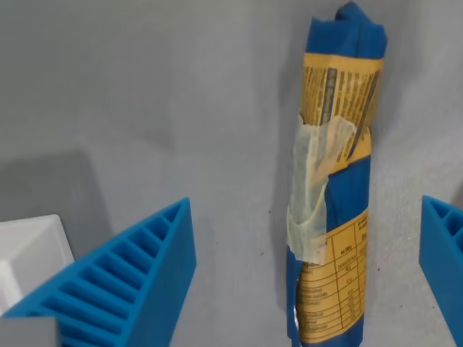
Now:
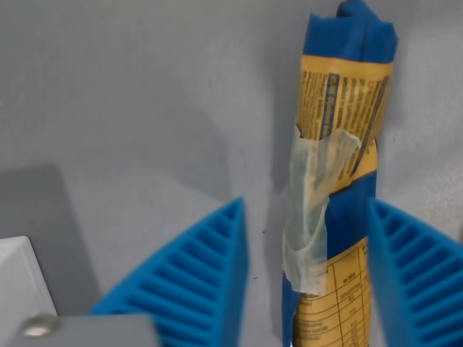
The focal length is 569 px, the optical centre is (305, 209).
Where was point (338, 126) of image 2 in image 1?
[336, 114]
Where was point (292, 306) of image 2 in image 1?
[295, 274]
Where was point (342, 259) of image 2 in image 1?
[340, 233]
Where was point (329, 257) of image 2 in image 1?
[328, 230]
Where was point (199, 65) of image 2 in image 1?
[213, 61]
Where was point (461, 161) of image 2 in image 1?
[446, 147]
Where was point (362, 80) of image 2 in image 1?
[357, 74]
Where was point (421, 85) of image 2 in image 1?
[411, 79]
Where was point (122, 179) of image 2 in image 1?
[143, 163]
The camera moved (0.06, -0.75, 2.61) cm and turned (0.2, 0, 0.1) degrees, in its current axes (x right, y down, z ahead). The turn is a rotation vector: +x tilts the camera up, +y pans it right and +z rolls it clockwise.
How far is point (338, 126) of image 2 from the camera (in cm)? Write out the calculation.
Match in image 1: (336, 114)
Lens distortion: small
With the camera's turn undone = (336, 114) rotated by (-0.2, 0, -0.1) degrees = (336, 116)
Parallax in y = 116 - 126 = -10 px
Pixels from centre = 116 - 209 = -93 px
Depth = (focal length · move down - pixels from centre · move ahead) / parallax = (569 · (-0.75) - (-93) · 2.61) / (-10) = (-426.75 - (-242.73)) / (-10) = -184.02 / (-10) = 18.4 cm
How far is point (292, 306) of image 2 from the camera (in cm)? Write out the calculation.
Match in image 1: (295, 274)
Lens distortion: small
With the camera's turn undone = (295, 274) rotated by (-0.2, 0, -0.1) degrees = (295, 276)
Parallax in y = 276 - 306 = -30 px
Pixels from centre = 276 - 209 = 67 px
Depth = (focal length · move down - pixels from centre · move ahead) / parallax = (569 · (-0.75) - 67 · 2.61) / (-30) = (-426.75 - 174.87) / (-30) = -601.62 / (-30) = 20.1 cm
